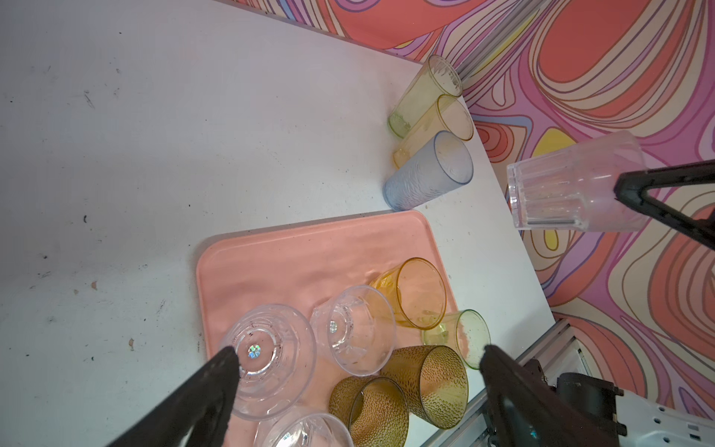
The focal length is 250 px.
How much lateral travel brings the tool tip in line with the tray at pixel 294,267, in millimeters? 86 millimeters to the left
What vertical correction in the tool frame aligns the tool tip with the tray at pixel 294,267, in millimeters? 117 millimeters down
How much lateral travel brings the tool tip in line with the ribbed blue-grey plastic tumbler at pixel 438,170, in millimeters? 110 millimeters to the right
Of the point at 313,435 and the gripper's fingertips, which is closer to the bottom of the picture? the point at 313,435
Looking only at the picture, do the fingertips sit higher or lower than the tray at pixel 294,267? lower
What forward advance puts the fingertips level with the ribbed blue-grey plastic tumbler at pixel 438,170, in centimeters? 27.8 centimeters
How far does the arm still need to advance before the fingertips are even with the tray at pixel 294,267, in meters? 0.210 meters
